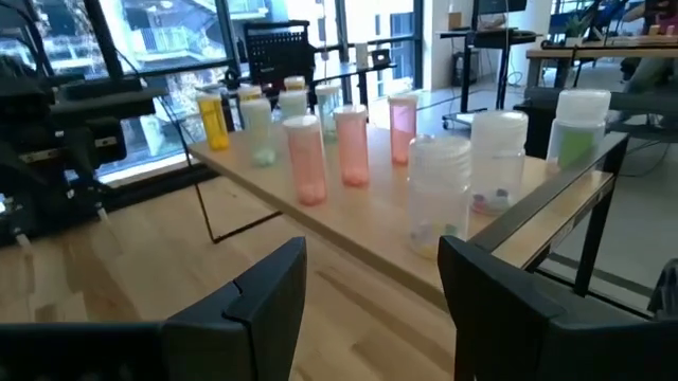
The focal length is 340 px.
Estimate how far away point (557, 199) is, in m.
0.230
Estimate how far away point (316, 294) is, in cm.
38.1
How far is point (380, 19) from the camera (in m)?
4.486
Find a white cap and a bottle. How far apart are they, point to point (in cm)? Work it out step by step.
White cap: pixel (583, 104), depth: about 24.4 cm
Bottle: pixel (350, 114), depth: about 25.2 cm
Gap across the image: about 16.7 cm
Depth gap = 25.2 - 24.4 = 0.8 cm
Straight-line distance = sqrt(gap across the image^2 + depth gap^2) = sqrt(16.7^2 + 0.8^2) = 16.7 cm
